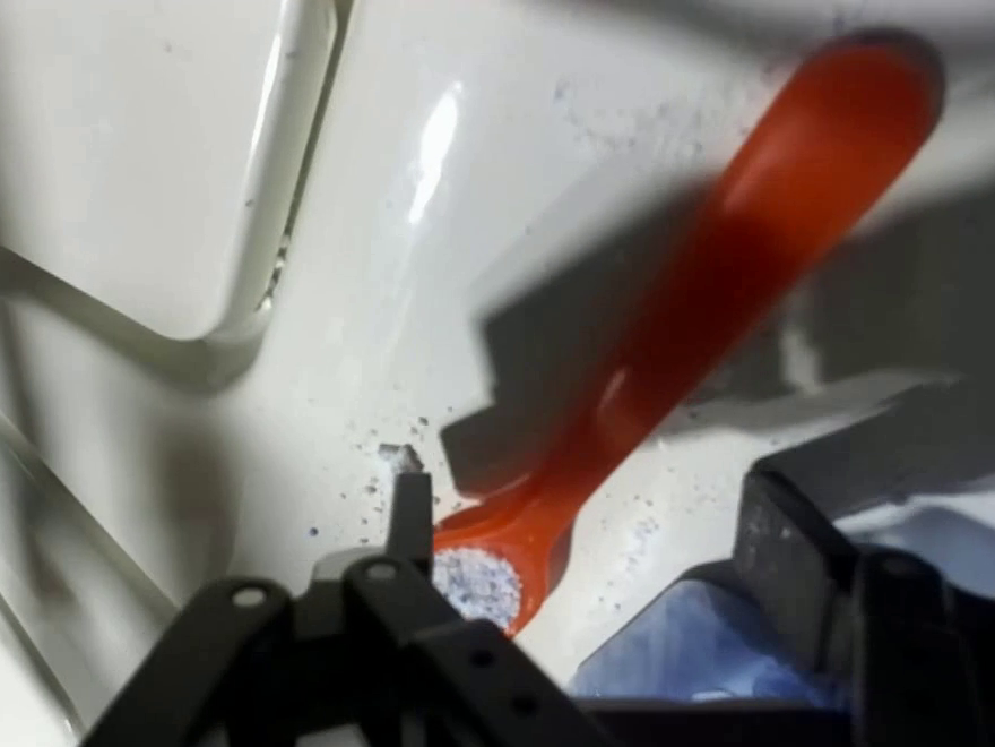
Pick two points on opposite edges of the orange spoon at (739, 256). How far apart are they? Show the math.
Real span ≈ 11.7 cm
Endpoints: (500, 557), (907, 47)
Span in pixels = sqrt((907 - 500)^2 + (557 - 47)^2) = 652 px
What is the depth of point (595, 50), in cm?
12.7
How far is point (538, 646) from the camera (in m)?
0.21
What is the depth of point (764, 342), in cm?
15.0
